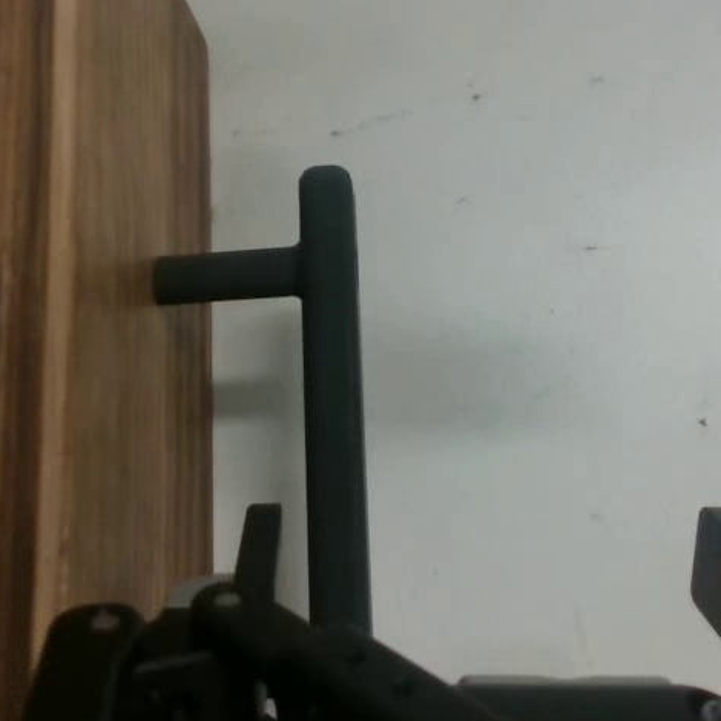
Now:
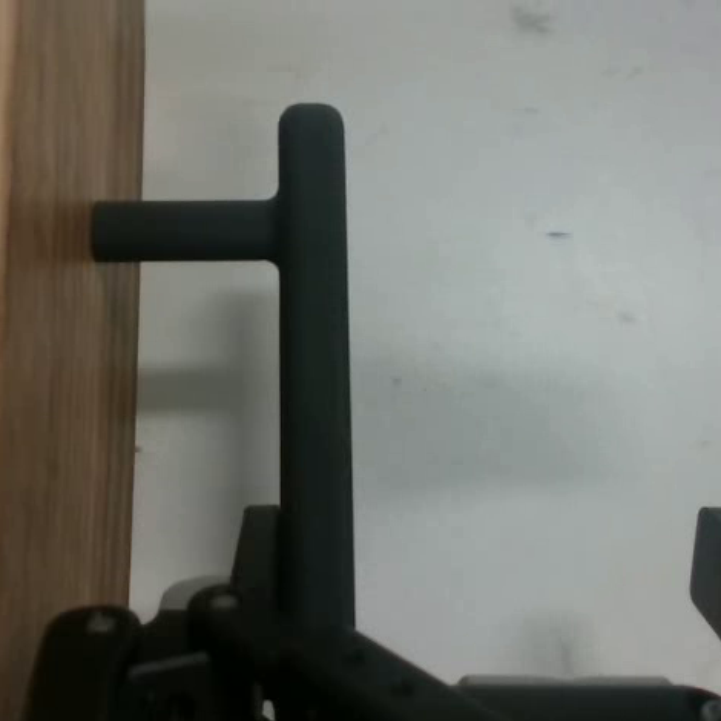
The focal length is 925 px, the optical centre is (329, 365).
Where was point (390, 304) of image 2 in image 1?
out of view
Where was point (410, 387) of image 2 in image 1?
out of view
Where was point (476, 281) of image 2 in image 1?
out of view
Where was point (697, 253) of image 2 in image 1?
out of view
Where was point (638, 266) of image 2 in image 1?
out of view
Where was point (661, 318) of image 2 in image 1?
out of view
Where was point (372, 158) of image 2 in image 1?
out of view
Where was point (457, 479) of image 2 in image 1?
out of view
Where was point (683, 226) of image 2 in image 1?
out of view
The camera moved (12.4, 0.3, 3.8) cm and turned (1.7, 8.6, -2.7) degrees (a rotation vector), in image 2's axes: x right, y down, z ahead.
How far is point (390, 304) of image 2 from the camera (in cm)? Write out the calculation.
Same point in image 1: out of view, so can't triangulate
Depth by eye: about 27.1 cm
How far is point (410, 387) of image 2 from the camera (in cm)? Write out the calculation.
Same point in image 1: out of view, so can't triangulate
Depth by eye: about 26.4 cm
